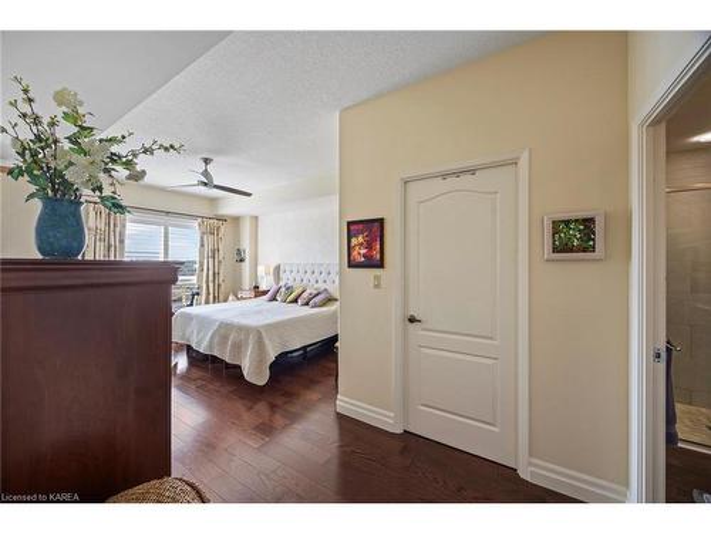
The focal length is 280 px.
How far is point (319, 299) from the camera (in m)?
4.352
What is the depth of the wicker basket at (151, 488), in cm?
80.7
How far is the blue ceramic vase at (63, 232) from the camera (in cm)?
88.1
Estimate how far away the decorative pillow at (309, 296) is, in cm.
445.3
